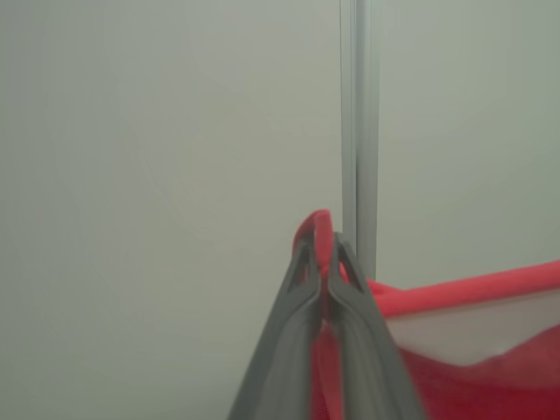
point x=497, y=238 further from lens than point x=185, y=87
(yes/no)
yes
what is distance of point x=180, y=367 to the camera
19.6 inches
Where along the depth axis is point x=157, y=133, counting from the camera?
17.6 inches
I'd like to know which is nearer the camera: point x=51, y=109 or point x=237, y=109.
point x=51, y=109
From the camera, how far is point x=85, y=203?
17.1 inches
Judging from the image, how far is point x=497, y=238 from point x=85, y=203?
31.3 inches
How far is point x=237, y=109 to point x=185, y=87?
2.8 inches
